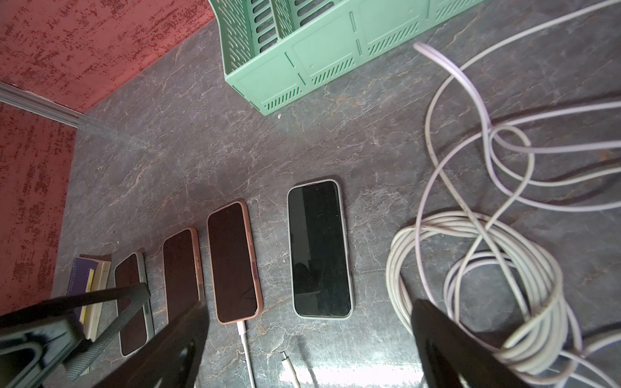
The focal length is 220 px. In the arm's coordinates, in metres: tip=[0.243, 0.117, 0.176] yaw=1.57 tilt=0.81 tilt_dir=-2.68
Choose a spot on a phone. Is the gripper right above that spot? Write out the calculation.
Phone: pixel (238, 295)
Going straight down, the gripper lands at: (371, 275)
Gap right in the image: about -0.179 m
Gap up in the image: about -0.033 m
Image right, in the arm's axes = (cos(yaw), sin(yaw)) = (cos(1.57), sin(1.57)) = (0.001, 1.000)
Image up, in the arm's axes = (-sin(yaw), cos(yaw)) = (-1.000, 0.001)
Move = gap right * image right + gap up * image up = -0.179 * (0.001, 1.000) + (-0.033) * (-1.000, 0.001) = (0.033, -0.179) m
New position = tip + move = (0.243, 0.117) + (0.033, -0.179) = (0.276, -0.062) m
Length of the move = sqrt(0.033^2 + (-0.179)^2) = 0.182 m
Lined up (within 0.02 m)? 0.182 >= 0.02, so no
